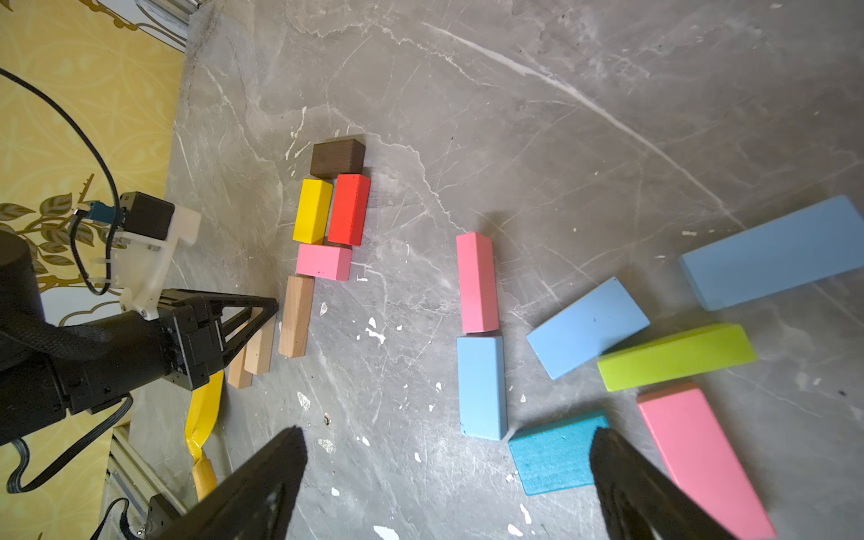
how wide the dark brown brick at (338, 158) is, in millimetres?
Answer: 34 mm
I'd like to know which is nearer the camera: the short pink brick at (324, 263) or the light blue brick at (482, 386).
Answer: the light blue brick
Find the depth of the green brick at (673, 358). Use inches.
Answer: 5.6 in
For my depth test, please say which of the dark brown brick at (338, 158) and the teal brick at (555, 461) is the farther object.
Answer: the dark brown brick
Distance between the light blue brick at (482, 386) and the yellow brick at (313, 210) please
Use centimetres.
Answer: 22.4 cm
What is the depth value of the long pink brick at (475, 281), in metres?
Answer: 0.194 m
